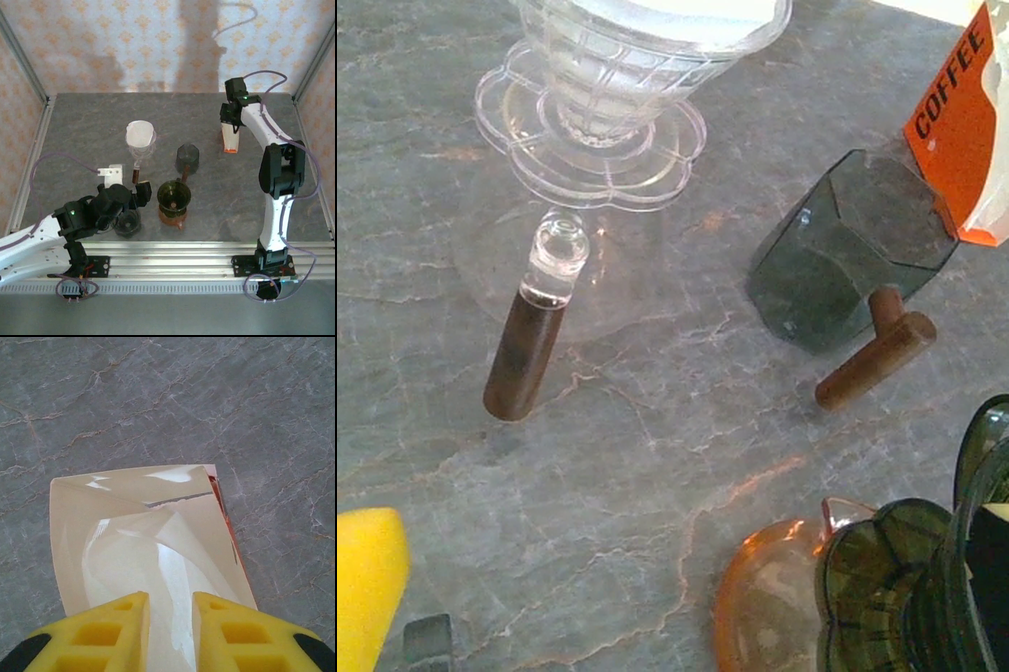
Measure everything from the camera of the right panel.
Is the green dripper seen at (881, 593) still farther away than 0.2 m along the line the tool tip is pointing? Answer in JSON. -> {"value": false}
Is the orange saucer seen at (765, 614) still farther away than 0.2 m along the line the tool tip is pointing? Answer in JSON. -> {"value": false}
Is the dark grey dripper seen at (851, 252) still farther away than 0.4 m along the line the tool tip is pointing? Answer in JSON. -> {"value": false}
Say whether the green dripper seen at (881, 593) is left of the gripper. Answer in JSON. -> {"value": false}
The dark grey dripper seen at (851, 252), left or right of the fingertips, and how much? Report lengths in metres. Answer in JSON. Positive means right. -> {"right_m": 0.086}
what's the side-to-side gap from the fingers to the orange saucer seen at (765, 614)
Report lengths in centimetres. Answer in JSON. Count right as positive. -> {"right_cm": 3.9}
